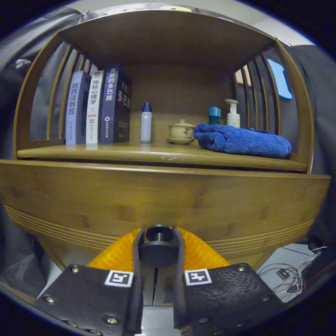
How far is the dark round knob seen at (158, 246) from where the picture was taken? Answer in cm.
10.3 centimeters

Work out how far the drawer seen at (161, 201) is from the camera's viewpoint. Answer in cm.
13.9 centimeters

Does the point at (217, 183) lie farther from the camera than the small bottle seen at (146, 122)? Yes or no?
No

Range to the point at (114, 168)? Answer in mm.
135 millimeters

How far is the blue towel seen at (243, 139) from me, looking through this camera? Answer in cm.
22.2 centimeters

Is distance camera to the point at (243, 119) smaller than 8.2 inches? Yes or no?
No

